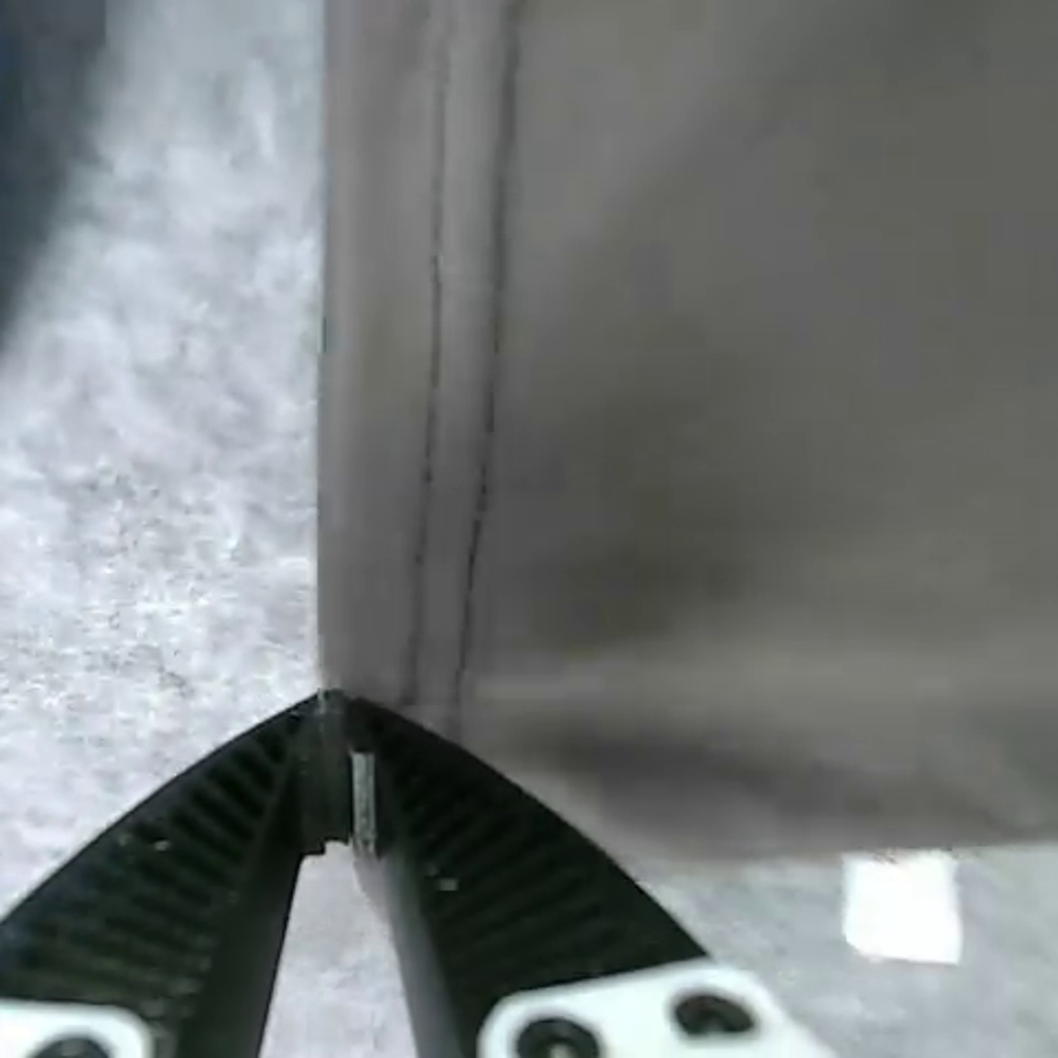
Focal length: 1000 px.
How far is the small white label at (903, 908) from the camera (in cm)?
17.2
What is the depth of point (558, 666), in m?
0.132
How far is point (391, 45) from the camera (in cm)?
9.9
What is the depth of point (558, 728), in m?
0.135
